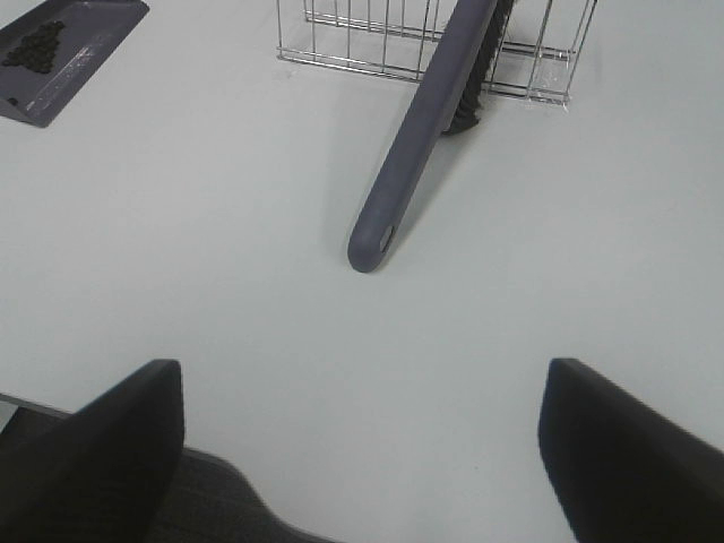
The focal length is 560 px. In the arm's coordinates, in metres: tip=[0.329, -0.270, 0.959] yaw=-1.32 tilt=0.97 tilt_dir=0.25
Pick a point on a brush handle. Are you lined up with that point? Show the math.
Brush handle: pixel (412, 158)
Going straight down, the gripper lands: below the picture
Offset right in the picture ~ 0.044 m
Offset up in the picture ~ 0.253 m
Picture right, in the arm's axes = (cos(yaw), sin(yaw)) = (cos(-1.32), sin(-1.32)) = (0.248, -0.969)
Picture up, in the arm's axes = (-sin(yaw), cos(yaw)) = (0.969, 0.248)
Move = offset right * picture right + offset up * picture up = 0.044 * (0.248, -0.969) + 0.253 * (0.969, 0.248) = (0.256, 0.020) m
New position = tip + move = (0.329, -0.270) + (0.256, 0.020) = (0.585, -0.250) m
Distance to move = sqrt(0.256**2 + 0.020**2) = 0.257 m
Lined up (within 0.02 m)? 0.257 >= 0.02, so no
